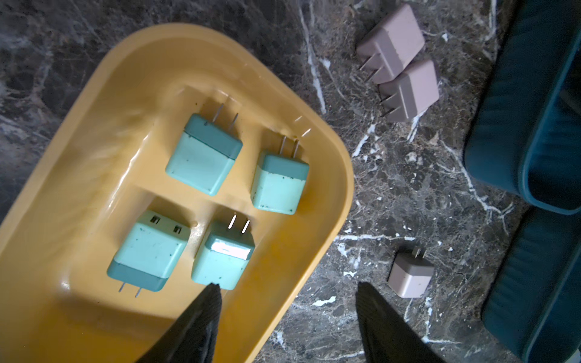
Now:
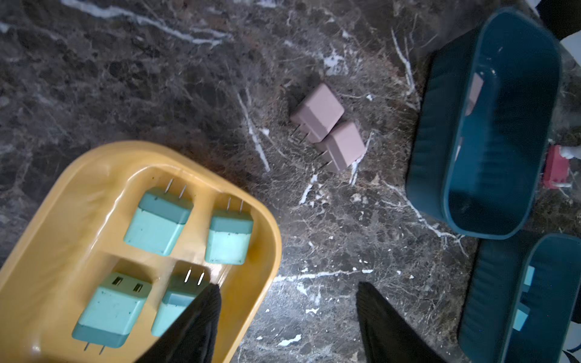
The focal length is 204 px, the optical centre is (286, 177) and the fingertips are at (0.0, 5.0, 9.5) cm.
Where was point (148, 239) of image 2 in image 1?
[194, 172]
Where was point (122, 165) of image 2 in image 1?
[164, 78]
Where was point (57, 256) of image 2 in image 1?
[87, 182]
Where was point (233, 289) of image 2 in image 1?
[279, 243]
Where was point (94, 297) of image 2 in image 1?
[131, 233]
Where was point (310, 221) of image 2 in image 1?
[360, 177]
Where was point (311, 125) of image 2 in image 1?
[387, 57]
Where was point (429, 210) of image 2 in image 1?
[493, 176]
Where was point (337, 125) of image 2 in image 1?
[414, 62]
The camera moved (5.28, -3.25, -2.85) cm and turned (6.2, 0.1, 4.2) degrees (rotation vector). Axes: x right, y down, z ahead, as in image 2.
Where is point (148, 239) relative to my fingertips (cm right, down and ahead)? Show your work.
Match in image 1: (194, 172)
Lens distortion: small
Corrected for the turn = (194, 172) rotated by (-6.2, -0.1, -4.2) degrees = (194, 201)
Disparity in x = 194 - 148 = 46 px
Pixels from centre = 194 - 286 = -92 px
Depth = (focal length × move right - pixels from centre × move ahead) / disparity = (204 × 5.28 - (-92) × (-2.85)) / 46 = (1077.12 - 262.2) / 46 = 814.92 / 46 = 17.7 cm
Right of the camera ≈ -12.1 cm
Down from the camera ≈ 5.0 cm
Offset = (right, down, depth) - fingertips = (-12.1, 5.0, 17.7) - (0.0, 5.0, 9.5) = (-12.1, 0.0, 8.2) cm
Between the fingers? no
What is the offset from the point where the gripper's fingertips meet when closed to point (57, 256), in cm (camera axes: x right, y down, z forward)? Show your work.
Match in image 1: (87, 182)
Lens distortion: small, but non-square pixels can throw off triangulation
Estimated depth ≈ 16.3 cm
Right of the camera ≈ -18.5 cm
Down from the camera ≈ 6.0 cm
Offset = (right, down, depth) - fingertips = (-18.5, 6.0, 16.3) - (0.0, 5.0, 9.5) = (-18.5, 1.0, 6.8) cm
Between the fingers? no
